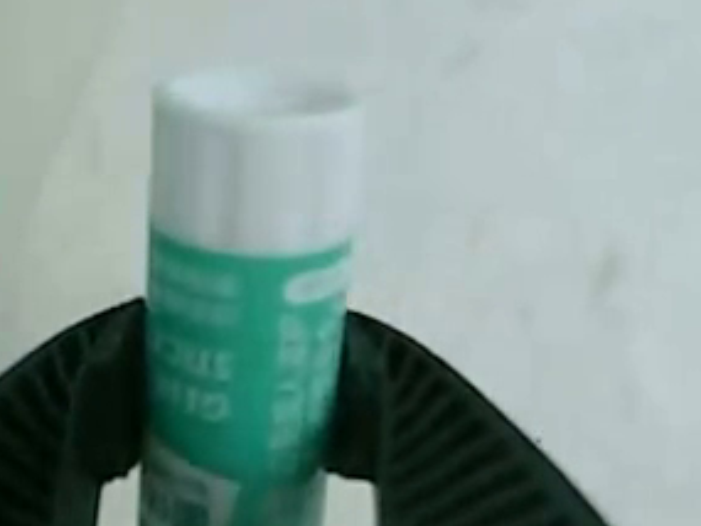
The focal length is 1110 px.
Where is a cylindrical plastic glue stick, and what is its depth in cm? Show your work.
Position in the image: (242, 396)
Edge pixels: (148, 383), (335, 391)
Size in the image = √((335 − 148)² + (391 − 383)²) = 187 px
Physical size ≈ 2.1 cm
Depth = focal length × physical size / size in the image = 1110 × 2.1 / 187 = 12.5 cm
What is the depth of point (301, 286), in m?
0.120
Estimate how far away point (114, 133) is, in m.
0.264
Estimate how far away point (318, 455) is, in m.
0.126
